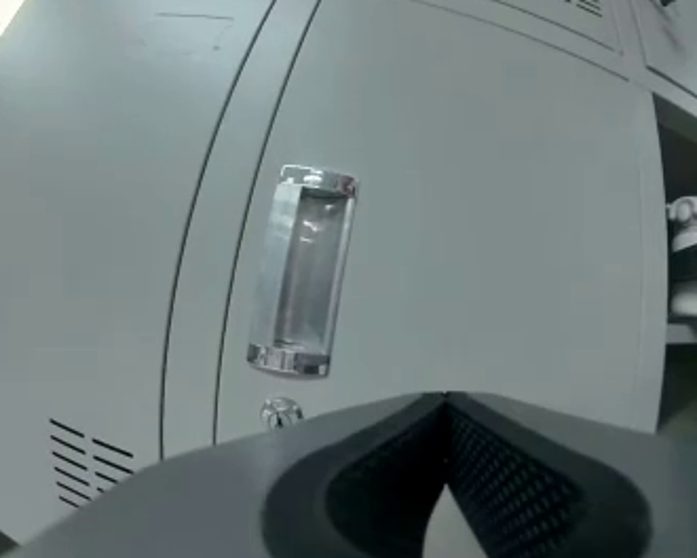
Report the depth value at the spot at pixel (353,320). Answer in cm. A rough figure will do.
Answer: Around 17 centimeters.
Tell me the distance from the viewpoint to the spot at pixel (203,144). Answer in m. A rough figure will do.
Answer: Around 0.17 meters.
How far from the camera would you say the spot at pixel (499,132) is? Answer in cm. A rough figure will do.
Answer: Around 17 centimeters.
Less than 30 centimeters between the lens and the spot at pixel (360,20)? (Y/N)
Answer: Y.
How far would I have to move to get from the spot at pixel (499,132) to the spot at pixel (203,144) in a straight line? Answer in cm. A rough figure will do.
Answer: Around 18 centimeters.
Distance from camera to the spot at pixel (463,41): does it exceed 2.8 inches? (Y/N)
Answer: Y.
